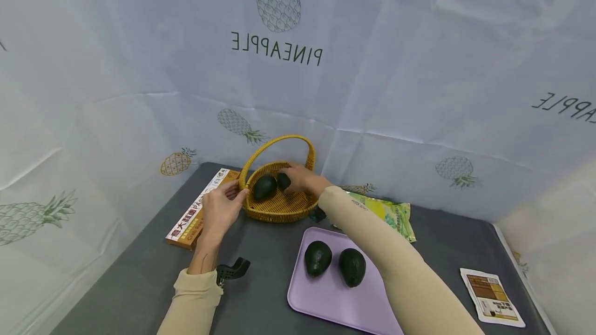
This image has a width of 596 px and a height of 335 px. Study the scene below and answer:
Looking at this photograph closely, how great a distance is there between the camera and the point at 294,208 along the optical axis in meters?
0.64

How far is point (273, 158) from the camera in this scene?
27.89 inches

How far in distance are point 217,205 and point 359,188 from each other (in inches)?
18.24

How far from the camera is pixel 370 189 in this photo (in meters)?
0.71

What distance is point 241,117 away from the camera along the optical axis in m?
0.58

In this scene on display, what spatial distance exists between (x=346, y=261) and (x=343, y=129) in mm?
349

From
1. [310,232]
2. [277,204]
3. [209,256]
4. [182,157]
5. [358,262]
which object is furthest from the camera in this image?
[182,157]

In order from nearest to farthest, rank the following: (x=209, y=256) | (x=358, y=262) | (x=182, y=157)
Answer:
(x=209, y=256) → (x=358, y=262) → (x=182, y=157)

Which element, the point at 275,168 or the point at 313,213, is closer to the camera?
the point at 313,213

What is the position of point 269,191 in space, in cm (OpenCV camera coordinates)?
(-8.8, 8.3, 64.3)

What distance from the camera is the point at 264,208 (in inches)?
24.65

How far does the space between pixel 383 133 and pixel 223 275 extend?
1.622 ft

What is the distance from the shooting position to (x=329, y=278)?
0.51 metres

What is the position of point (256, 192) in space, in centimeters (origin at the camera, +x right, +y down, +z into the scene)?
(-12.2, 8.3, 62.4)

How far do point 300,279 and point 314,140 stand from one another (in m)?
0.38

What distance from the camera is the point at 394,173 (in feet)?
2.13

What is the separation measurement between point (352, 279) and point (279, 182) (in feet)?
1.14

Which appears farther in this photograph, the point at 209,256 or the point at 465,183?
the point at 465,183

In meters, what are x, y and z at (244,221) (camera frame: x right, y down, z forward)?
(-0.155, 0.171, 0.613)

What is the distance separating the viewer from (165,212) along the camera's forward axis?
0.59m

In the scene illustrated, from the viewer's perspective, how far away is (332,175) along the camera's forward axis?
0.68 m

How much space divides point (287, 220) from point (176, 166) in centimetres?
43.9

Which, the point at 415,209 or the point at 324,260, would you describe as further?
the point at 415,209
